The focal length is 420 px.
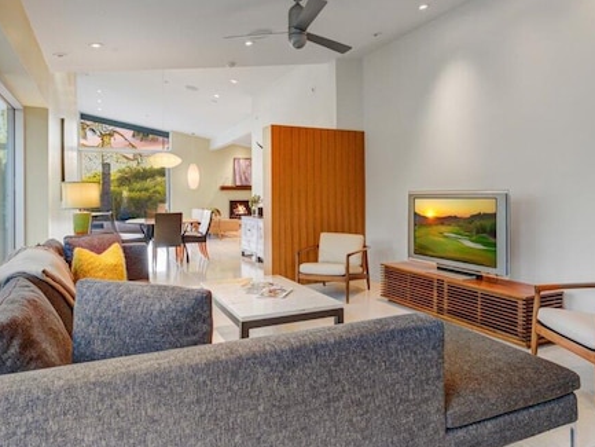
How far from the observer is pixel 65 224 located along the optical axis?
24.1ft

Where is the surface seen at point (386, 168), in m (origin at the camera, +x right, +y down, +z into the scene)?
(1.25, -0.77, 5.70)

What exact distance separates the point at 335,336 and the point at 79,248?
2.85 meters

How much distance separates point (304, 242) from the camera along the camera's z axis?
581 centimetres

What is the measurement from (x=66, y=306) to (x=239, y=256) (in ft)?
20.9

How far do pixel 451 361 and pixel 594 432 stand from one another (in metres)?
0.96

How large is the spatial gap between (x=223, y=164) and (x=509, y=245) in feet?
38.2

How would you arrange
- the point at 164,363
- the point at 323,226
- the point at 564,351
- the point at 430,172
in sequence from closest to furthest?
the point at 164,363
the point at 564,351
the point at 430,172
the point at 323,226

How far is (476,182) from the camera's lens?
4335 millimetres

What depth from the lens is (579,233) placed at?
134 inches

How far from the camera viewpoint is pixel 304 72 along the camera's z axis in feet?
23.9

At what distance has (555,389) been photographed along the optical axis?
5.68 ft

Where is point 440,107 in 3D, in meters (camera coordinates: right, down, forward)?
(1.69, -1.36, 4.74)

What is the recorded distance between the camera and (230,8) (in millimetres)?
4034

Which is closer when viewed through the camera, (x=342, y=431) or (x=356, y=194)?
(x=342, y=431)

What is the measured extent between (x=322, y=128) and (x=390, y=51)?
4.66ft

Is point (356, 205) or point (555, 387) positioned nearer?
point (555, 387)

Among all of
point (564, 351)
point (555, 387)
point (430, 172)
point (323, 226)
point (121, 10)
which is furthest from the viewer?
point (323, 226)

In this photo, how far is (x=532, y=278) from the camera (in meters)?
3.83

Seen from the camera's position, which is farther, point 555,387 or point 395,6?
point 395,6

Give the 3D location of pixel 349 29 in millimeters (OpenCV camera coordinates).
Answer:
(626, -2295, 4801)

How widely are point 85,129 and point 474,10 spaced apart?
39.0 feet

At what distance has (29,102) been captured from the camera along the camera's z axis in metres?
5.68
